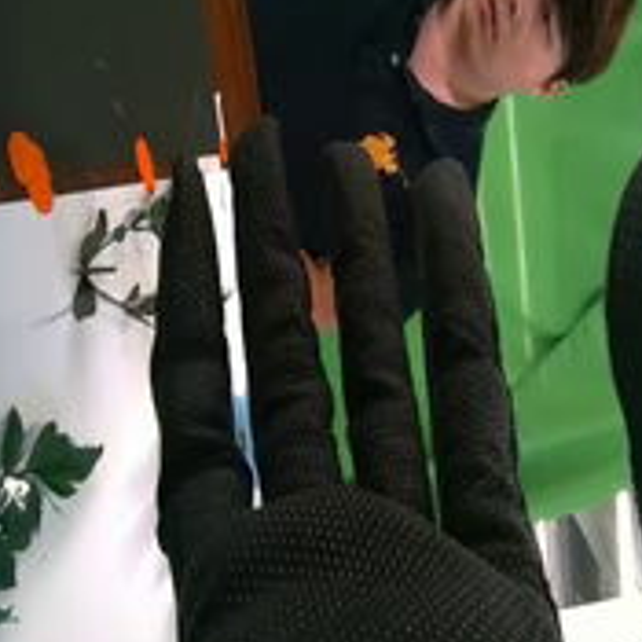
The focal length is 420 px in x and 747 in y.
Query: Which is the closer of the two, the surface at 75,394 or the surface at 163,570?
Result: the surface at 75,394
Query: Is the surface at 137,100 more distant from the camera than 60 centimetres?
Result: no
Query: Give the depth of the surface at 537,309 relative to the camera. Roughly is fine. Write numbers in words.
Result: one hundred thirty-three centimetres
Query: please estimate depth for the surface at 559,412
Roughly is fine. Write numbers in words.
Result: one hundred thirty-four centimetres
